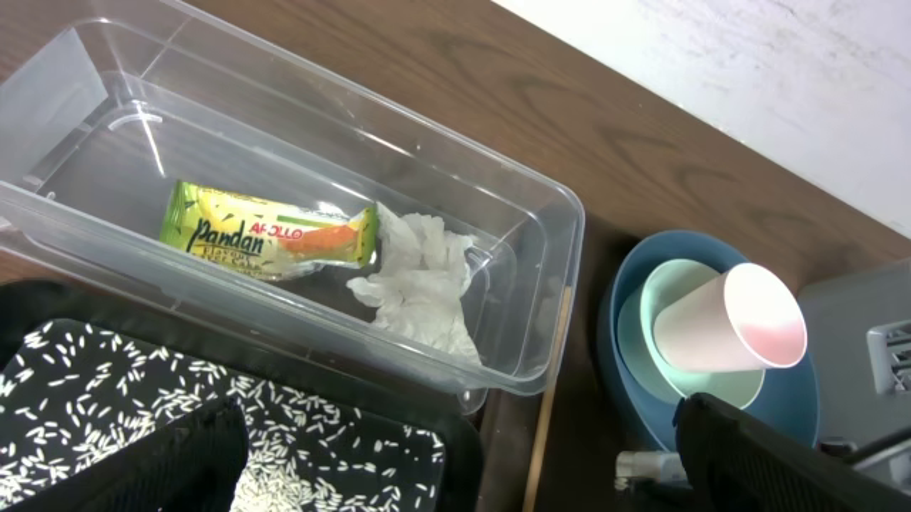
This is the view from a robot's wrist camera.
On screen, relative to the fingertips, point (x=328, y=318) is higher.
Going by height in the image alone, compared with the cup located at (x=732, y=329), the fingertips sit lower.
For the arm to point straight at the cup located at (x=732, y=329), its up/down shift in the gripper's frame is 106 mm down.
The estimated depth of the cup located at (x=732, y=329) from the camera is 306 mm.
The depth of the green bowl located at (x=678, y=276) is 369 mm.
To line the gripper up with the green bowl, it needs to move 175 mm to the right.
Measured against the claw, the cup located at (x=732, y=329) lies right.
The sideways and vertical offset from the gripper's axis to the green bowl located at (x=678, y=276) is 175 mm to the right and 104 mm down.
